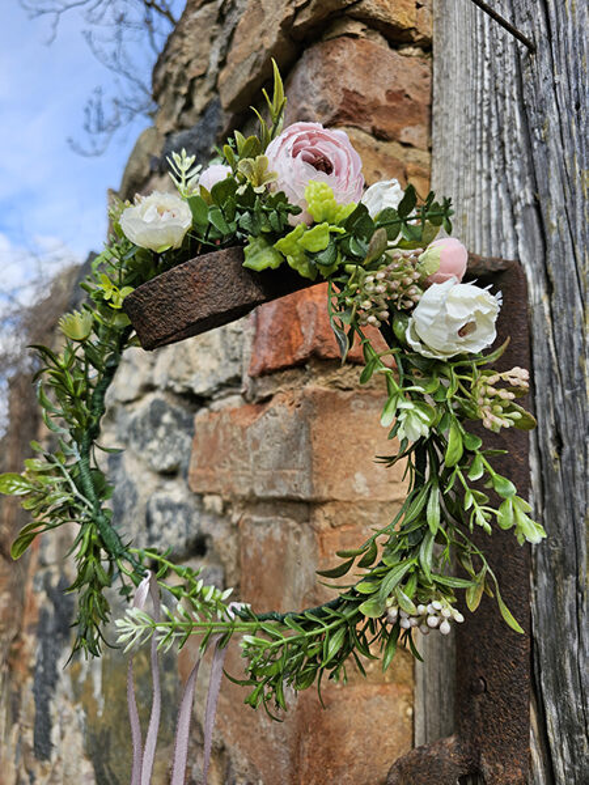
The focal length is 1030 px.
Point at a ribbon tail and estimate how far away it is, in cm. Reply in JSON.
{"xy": [212, 703], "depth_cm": 53.1}
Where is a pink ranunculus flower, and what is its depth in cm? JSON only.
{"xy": [314, 164], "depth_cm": 52.1}
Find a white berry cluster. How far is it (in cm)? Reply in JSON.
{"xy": [424, 616], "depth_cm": 49.0}
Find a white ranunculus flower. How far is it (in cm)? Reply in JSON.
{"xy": [453, 319], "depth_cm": 48.4}
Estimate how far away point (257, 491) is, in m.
0.74
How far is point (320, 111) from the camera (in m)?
0.71
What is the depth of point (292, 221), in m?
0.52
